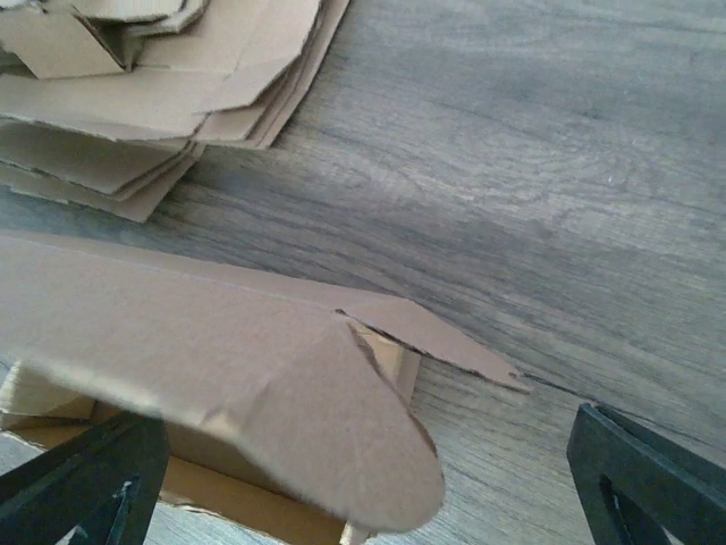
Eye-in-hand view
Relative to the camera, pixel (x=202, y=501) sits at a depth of 18.5 cm.
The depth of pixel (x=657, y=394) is 19.7 cm.
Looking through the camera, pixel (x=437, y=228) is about 25.0 cm away.
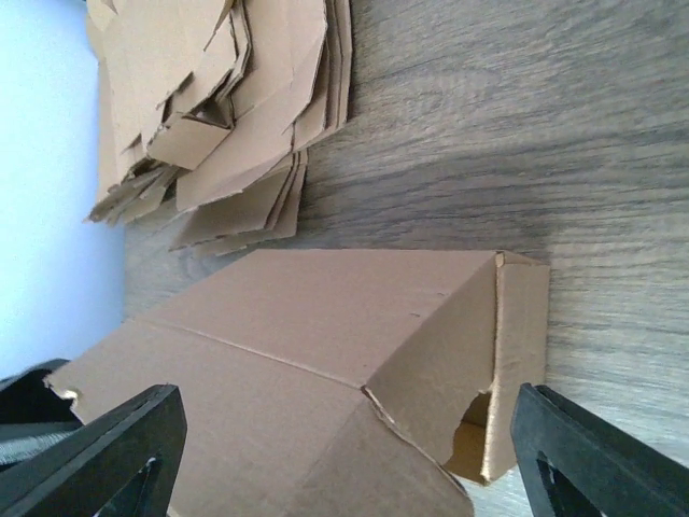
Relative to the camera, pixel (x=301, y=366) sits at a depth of 14.7 cm.
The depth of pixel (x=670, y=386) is 17.1 cm.
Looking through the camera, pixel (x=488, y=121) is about 22.9 cm away.
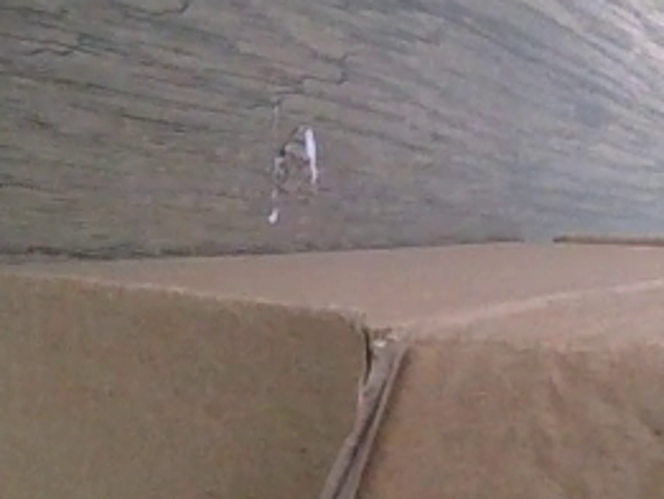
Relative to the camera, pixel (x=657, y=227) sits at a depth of 33.3 cm.
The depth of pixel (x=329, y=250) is 21.5 cm.
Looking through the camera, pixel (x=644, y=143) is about 33.0 cm away.
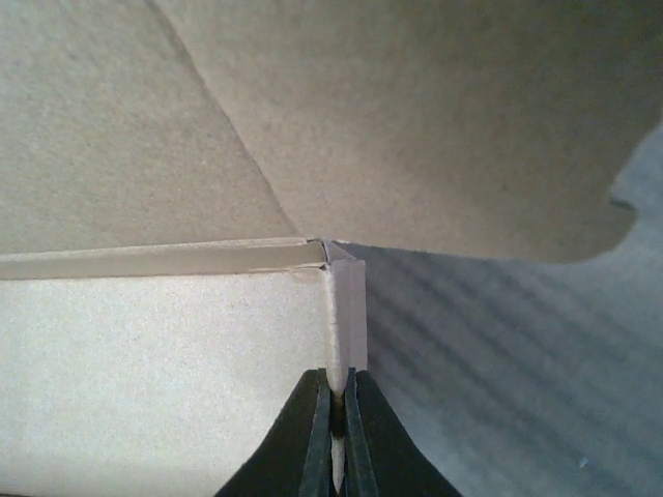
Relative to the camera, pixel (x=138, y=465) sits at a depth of 10.9 cm.
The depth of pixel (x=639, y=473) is 14.5 cm.
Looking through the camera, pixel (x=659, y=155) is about 15.9 cm away.
